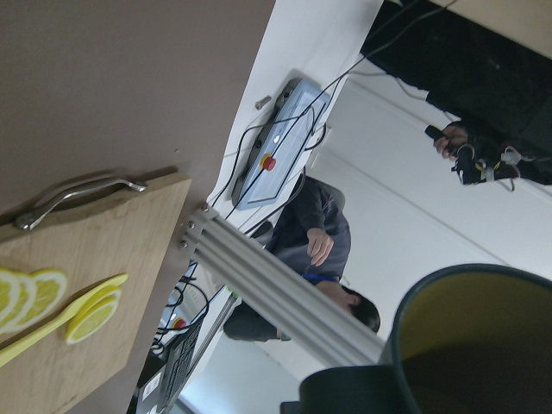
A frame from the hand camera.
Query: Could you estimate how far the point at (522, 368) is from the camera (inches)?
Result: The depth is 6in.
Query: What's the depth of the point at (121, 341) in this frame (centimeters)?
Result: 52cm.
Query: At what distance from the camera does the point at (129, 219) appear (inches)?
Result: Around 15in.
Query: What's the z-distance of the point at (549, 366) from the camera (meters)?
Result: I'd say 0.14m.
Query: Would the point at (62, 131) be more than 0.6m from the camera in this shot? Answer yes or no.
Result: no
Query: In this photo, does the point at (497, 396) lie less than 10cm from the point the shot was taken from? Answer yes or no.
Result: no
